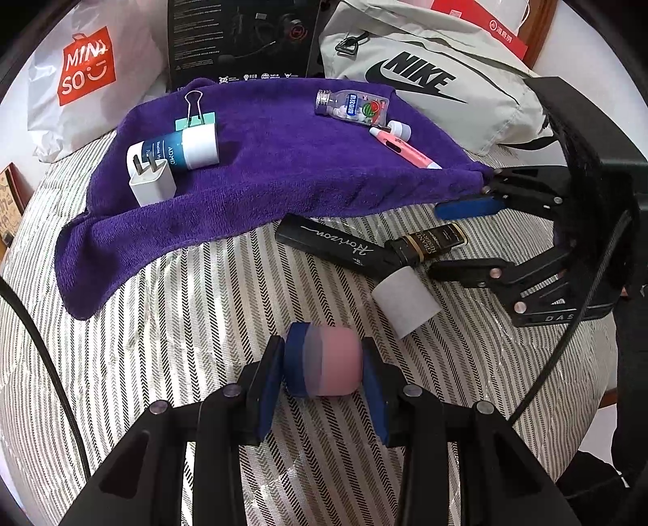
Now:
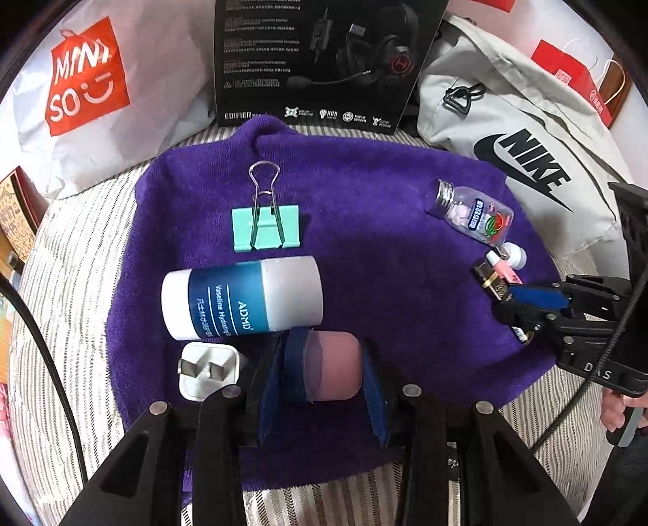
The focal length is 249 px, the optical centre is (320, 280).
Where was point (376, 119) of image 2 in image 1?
[287, 75]
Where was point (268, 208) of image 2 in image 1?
[196, 116]
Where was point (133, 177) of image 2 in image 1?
[115, 130]
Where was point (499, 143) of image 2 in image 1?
[384, 67]
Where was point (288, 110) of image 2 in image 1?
[221, 79]
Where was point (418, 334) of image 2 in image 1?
[298, 164]
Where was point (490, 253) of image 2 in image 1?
[372, 128]
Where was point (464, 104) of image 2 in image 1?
[352, 48]
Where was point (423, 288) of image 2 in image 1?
[304, 145]
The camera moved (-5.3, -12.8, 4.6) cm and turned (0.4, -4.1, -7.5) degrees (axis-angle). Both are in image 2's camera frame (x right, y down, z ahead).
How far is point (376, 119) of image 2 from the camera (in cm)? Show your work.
Match in image 1: (287, 75)
Lens distortion: too large to triangulate
Depth ~ 23.9 cm
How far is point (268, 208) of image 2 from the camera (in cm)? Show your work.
Match in image 1: (196, 116)
Lens distortion: too large to triangulate
Depth ~ 14.3 cm
